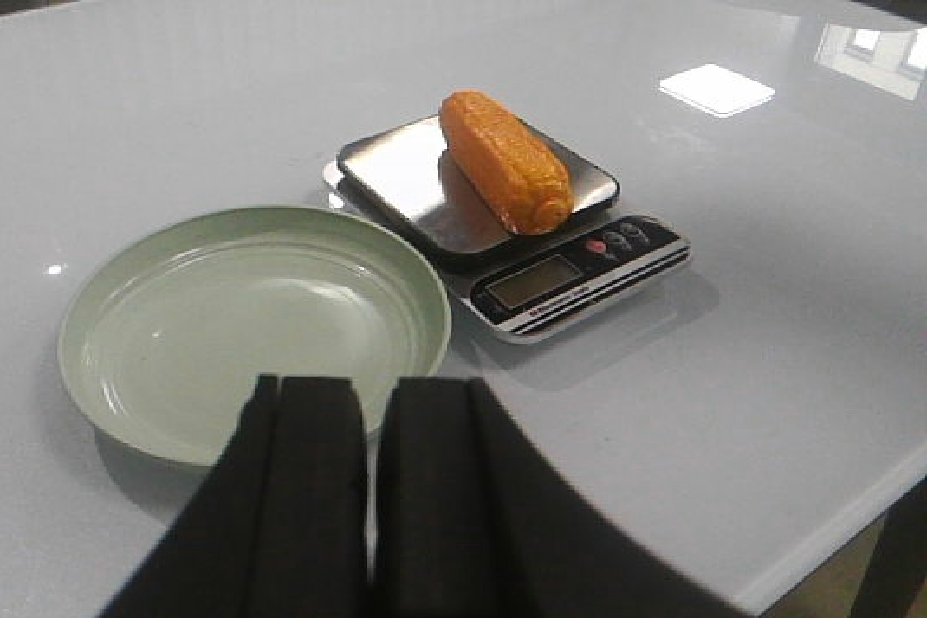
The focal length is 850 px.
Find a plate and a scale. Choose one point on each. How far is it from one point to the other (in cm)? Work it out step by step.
Plate: pixel (224, 298), depth ~ 48.0 cm
Scale: pixel (532, 286), depth ~ 46.4 cm
Offset in the image plane ~ 17.2 cm
Depth offset = 48.0 - 46.4 = 1.6 cm
Straight-line distance = sqrt(offset in the image plane**2 + depth offset**2) = sqrt(17.2**2 + 1.6**2) = 17.3 cm
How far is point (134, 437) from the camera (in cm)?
39.3
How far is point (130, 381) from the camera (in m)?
0.425
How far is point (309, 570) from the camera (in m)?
0.078
